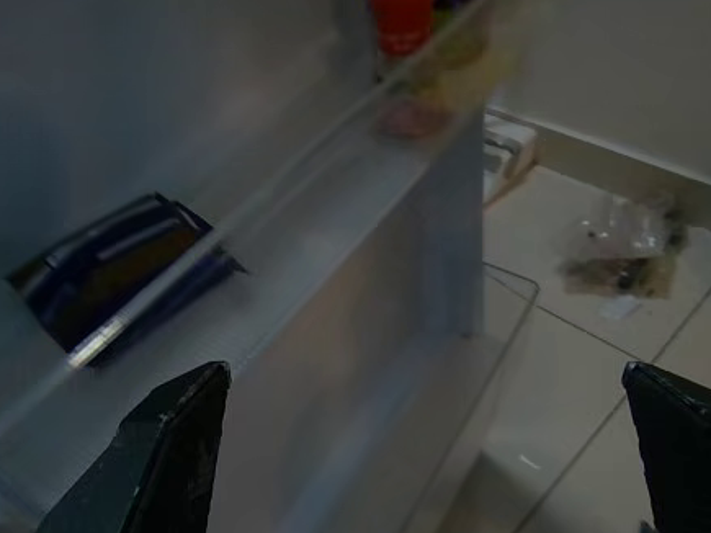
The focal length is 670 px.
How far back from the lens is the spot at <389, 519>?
around 488 millimetres
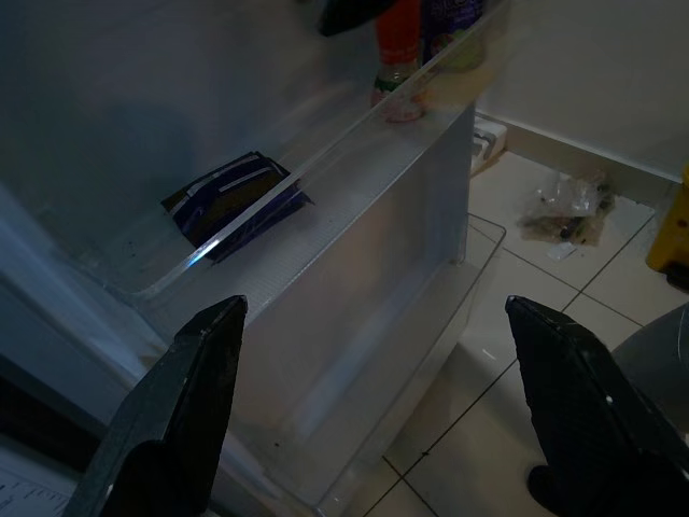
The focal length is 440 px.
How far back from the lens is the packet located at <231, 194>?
around 228 millimetres
